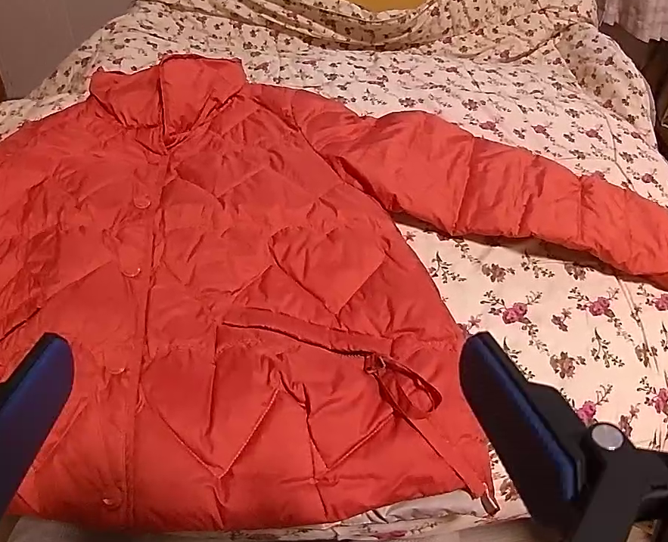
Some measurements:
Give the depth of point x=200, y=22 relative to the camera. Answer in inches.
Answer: 41.3
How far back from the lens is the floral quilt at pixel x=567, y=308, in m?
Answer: 0.424
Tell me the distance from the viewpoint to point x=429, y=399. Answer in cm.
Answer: 31.5
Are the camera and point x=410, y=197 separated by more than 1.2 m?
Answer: No.
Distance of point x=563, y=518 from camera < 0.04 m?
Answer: No.
